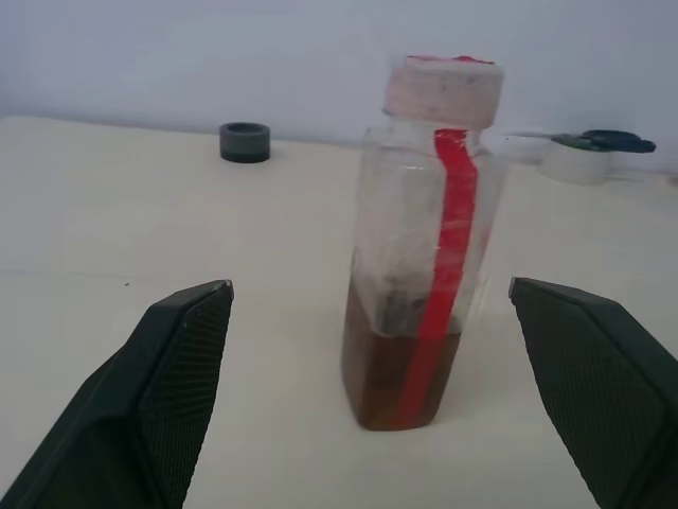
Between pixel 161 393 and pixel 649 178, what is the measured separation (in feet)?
2.39

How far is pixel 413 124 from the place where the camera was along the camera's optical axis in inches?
5.41

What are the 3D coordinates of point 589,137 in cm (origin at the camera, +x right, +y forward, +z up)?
(34.2, 56.5, 16.3)

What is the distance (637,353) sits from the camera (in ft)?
0.21

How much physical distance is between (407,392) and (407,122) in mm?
114

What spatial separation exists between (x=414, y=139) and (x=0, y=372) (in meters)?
0.23

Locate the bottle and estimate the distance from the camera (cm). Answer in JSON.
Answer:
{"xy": [424, 255], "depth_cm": 14.8}

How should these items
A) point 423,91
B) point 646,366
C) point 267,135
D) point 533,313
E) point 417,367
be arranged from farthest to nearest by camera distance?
point 267,135 > point 417,367 > point 423,91 > point 533,313 > point 646,366

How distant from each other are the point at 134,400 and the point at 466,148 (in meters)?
0.12

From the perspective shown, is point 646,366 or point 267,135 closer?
point 646,366

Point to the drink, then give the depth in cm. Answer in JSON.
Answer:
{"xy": [402, 372], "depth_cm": 17.7}

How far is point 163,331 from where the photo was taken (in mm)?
70

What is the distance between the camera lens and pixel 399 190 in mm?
141

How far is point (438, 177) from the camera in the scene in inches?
5.33

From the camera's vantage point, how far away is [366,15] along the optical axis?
542 millimetres

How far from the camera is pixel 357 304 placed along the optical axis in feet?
0.61

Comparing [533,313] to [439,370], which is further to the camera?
[439,370]

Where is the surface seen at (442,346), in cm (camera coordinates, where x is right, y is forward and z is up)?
(4.2, 17.2, -3.7)

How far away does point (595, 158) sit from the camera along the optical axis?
539 mm
